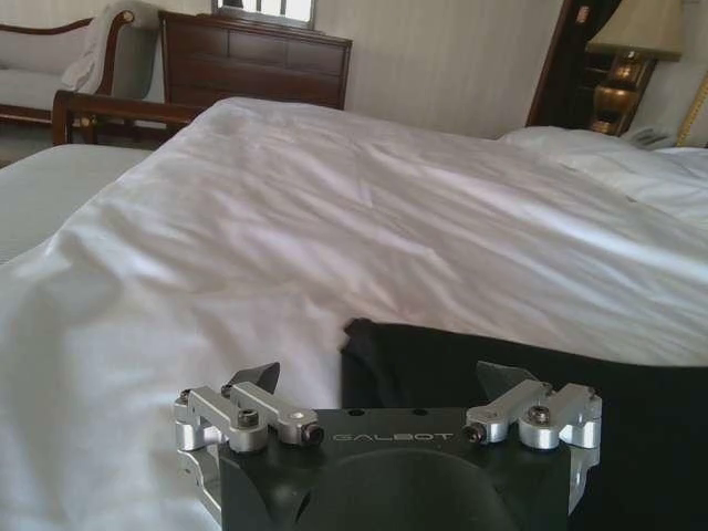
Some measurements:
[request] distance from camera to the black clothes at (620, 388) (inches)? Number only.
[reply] 14.7
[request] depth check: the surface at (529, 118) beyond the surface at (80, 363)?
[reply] yes
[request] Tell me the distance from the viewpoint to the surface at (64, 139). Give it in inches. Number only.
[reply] 54.7
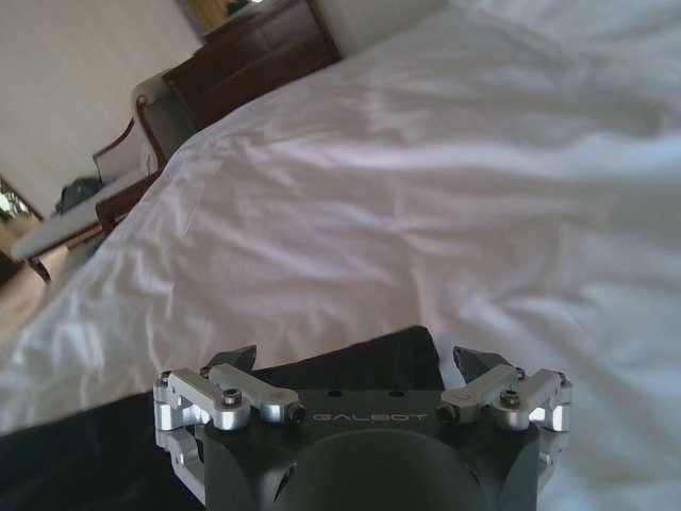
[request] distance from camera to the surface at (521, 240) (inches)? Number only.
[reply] 13.6
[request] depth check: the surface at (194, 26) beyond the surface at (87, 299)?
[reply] yes
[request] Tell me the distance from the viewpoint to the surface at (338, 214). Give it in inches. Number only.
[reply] 21.2
